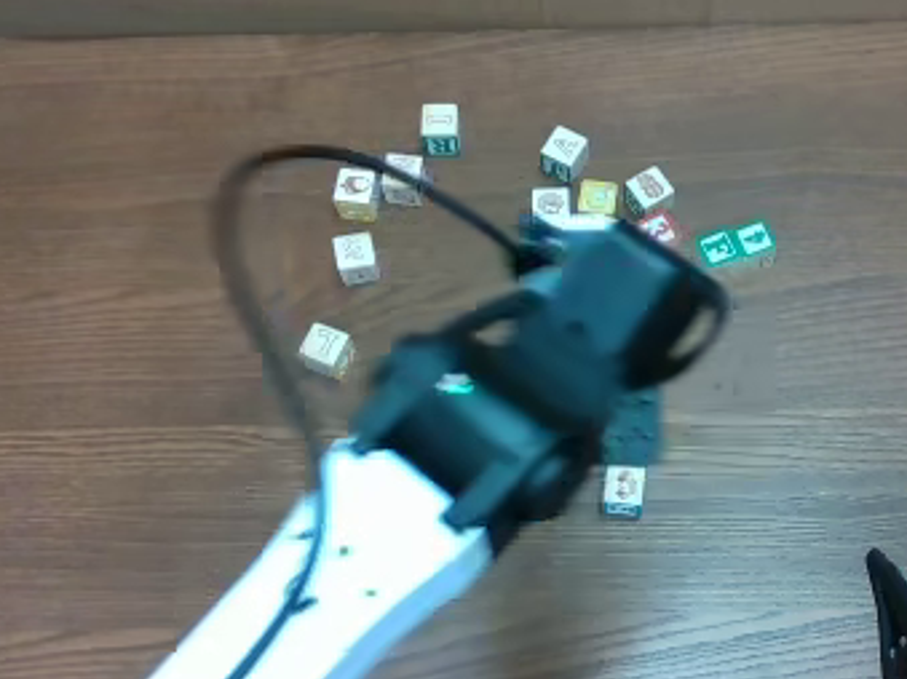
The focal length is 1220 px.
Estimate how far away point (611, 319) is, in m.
0.495
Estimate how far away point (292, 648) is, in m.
0.416
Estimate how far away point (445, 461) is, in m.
0.441
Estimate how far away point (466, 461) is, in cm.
44.1
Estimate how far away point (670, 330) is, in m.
0.521
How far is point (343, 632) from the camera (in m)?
0.420
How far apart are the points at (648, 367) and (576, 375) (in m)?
0.040
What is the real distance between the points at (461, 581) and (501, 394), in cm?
7.2
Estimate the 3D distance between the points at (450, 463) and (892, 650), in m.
0.387
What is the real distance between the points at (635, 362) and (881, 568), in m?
0.282
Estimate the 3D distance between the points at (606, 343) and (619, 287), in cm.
2.3
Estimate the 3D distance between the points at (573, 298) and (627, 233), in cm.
3.4
